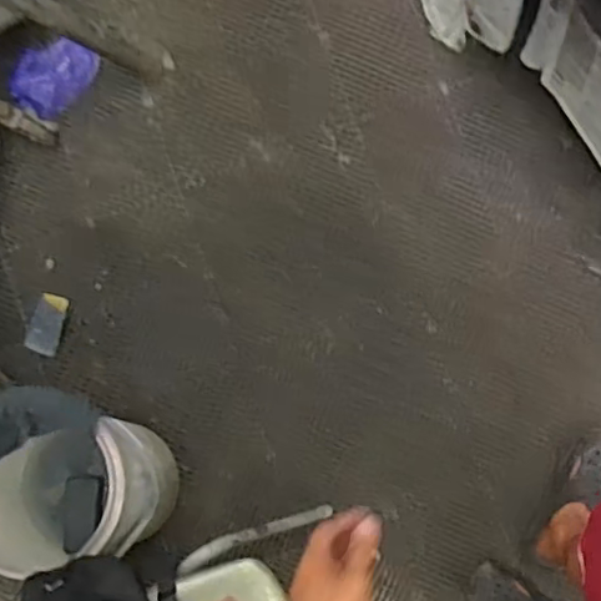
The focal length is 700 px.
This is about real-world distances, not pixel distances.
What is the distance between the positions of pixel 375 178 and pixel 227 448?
63.7 cm

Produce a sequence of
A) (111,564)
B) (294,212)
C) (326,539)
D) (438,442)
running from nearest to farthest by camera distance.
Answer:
(326,539), (111,564), (438,442), (294,212)

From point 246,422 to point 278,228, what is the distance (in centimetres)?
40.8

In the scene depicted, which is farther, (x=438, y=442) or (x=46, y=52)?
(x=46, y=52)

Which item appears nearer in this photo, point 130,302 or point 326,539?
point 326,539

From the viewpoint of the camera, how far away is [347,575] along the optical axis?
562 millimetres

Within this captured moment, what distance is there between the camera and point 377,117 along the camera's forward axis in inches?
60.79

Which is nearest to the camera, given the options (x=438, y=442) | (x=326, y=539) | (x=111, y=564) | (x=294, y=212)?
(x=326, y=539)

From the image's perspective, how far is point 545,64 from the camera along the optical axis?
1.272 meters

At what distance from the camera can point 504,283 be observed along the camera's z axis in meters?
1.419

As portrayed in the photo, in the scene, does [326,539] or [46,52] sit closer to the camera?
[326,539]

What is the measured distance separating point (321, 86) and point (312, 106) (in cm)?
4.4

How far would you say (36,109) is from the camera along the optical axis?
1.639m

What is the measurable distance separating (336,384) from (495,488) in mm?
388

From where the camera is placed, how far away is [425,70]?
1.543 m

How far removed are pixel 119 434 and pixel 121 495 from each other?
10.4 cm

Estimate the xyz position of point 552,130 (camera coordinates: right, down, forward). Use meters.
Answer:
(0.530, -0.352, 1.470)

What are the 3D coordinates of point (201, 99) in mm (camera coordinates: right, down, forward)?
(-192, -411, 1642)

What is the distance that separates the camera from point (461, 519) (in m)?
1.330

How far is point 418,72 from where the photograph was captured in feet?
5.076

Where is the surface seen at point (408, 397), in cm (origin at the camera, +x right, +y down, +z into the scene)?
(22.2, 19.8, 141.2)

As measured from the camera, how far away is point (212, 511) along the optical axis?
1435 mm

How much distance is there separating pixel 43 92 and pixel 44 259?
1.100ft
